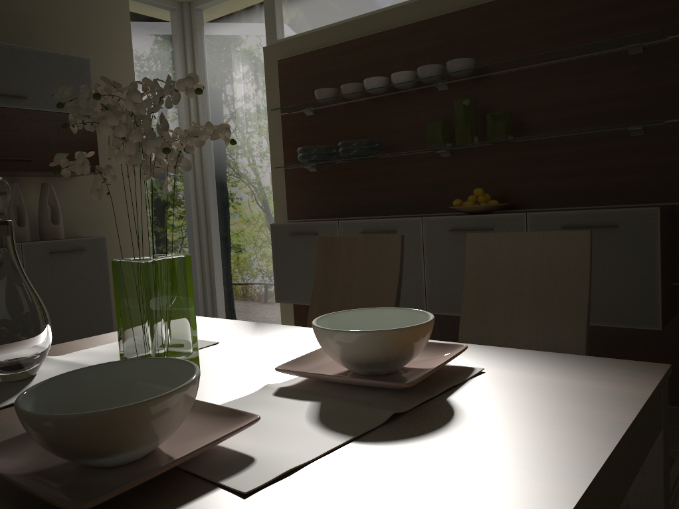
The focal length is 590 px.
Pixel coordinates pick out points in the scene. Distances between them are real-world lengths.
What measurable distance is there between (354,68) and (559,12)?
1.38 metres

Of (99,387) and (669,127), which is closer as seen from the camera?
(99,387)

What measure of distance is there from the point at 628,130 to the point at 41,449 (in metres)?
3.04

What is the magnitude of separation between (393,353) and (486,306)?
0.75 meters

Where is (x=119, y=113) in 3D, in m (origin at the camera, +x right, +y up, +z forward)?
(-0.41, 0.26, 1.11)

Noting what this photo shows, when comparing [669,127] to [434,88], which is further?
[434,88]

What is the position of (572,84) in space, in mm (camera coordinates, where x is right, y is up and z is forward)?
(1255, 918, 3175)

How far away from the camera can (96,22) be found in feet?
14.6

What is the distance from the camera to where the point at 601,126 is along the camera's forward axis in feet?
10.2

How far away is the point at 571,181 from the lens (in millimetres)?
3227

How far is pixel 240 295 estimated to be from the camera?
5181 millimetres

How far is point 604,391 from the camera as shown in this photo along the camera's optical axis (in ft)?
3.17

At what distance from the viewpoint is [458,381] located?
1052 mm

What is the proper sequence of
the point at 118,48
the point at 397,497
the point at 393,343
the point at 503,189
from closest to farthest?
the point at 397,497, the point at 393,343, the point at 503,189, the point at 118,48

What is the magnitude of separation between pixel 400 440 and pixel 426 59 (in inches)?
129

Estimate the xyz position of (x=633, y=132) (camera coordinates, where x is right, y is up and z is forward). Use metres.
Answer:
(1.49, 0.62, 2.99)

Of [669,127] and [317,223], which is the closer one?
[669,127]

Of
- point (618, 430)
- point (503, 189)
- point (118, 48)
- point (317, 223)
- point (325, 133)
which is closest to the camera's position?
point (618, 430)

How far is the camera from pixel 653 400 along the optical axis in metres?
0.95

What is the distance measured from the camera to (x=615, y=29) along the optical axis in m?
3.02

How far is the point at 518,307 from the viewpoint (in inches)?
65.0

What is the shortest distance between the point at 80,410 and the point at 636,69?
3068 millimetres

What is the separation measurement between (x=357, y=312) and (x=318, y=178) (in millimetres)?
3160
